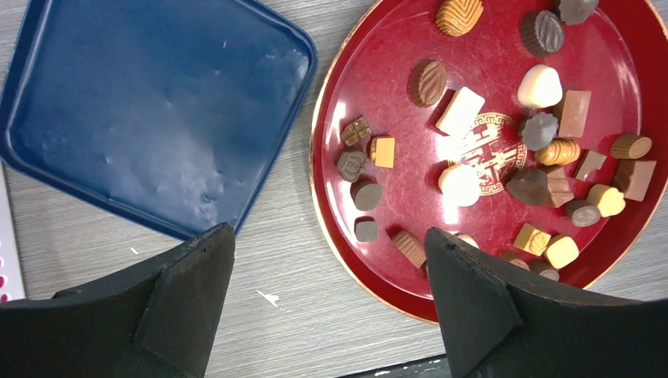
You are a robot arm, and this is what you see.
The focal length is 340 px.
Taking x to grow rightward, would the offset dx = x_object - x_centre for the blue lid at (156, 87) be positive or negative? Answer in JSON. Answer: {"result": "negative"}
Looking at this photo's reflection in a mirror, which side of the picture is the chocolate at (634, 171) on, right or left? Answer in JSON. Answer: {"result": "left"}
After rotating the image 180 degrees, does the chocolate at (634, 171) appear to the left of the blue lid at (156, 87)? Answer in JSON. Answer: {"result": "yes"}
